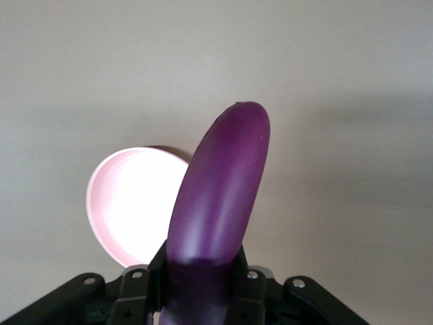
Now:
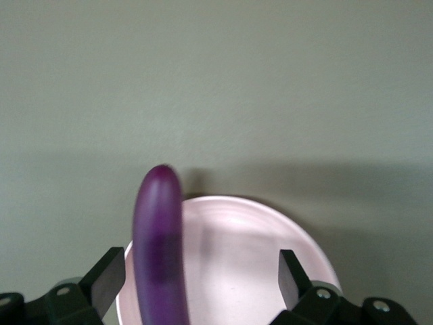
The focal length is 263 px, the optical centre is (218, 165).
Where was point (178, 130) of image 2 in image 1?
[121, 101]
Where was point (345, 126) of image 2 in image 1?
[230, 91]
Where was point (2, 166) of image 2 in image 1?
[9, 134]
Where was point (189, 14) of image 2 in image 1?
[114, 11]
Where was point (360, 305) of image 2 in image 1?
on the gripper
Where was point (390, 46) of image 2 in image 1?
[256, 28]
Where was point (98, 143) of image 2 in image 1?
[69, 113]
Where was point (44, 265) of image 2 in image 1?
[52, 199]
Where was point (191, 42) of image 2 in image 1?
[119, 33]
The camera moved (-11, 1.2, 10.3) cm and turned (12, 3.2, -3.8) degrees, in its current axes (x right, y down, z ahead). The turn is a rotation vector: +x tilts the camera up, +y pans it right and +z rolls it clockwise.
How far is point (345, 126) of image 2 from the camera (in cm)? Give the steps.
Match in image 1: (230, 91)
Lens distortion: small
Corrected for the turn = (230, 91) rotated by (-12, -3.2, 3.8) degrees = (218, 148)
Parallax in x = 218 - 345 = -127 px
Pixels from centre = 218 - 218 = 0 px
Depth = (focal length * move right - pixels from centre * move ahead) / parallax = (263 * (-11) - 0 * 10.3) / (-127) = (-2893 - 0) / (-127) = -2893 / (-127) = 22.8 cm
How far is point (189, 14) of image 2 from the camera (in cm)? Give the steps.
Match in image 1: (114, 11)
Lens distortion: small
Corrected for the turn = (114, 11) rotated by (-12, -3.2, 3.8) degrees = (115, 69)
Parallax in x = 115 - 189 = -74 px
Pixels from centre = 115 - 218 = -103 px
Depth = (focal length * move right - pixels from centre * move ahead) / parallax = (263 * (-11) - (-103) * 10.3) / (-74) = (-2893 - (-1060.9)) / (-74) = -1832.1 / (-74) = 24.8 cm
